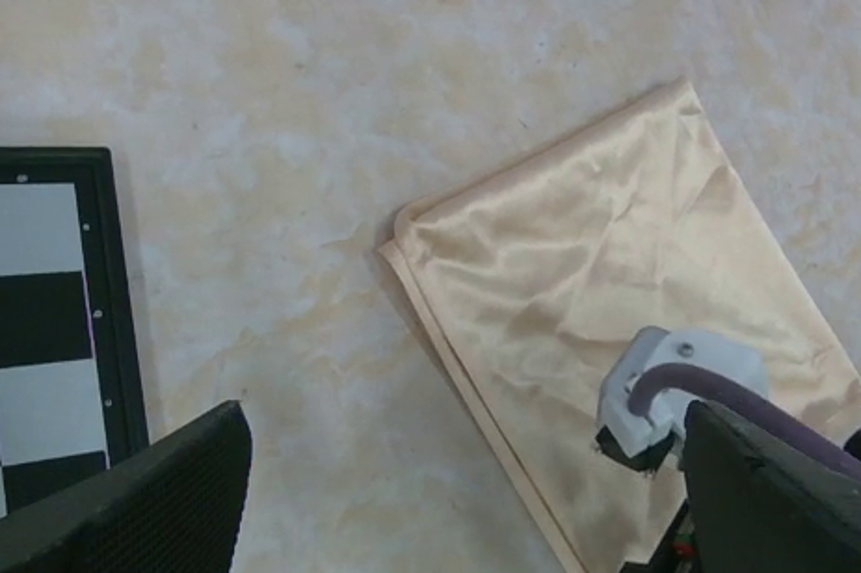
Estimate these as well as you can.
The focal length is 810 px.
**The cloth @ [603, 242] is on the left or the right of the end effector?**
Right.

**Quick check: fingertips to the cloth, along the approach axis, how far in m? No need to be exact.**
Approximately 0.25 meters.

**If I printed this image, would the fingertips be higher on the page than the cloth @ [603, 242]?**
No.

